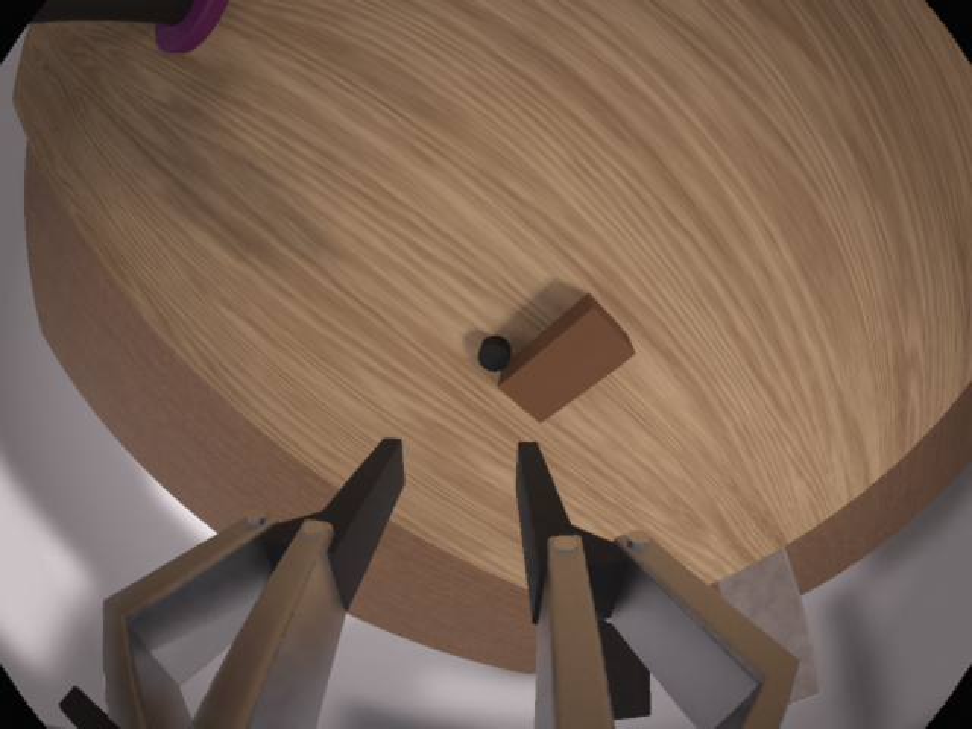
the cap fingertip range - 12.3 cm
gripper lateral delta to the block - Right by 5.7 cm
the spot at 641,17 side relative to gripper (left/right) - Right
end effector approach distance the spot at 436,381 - 15.2 cm
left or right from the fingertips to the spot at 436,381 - Left
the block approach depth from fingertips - 10.1 cm
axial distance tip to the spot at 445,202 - 10.2 cm
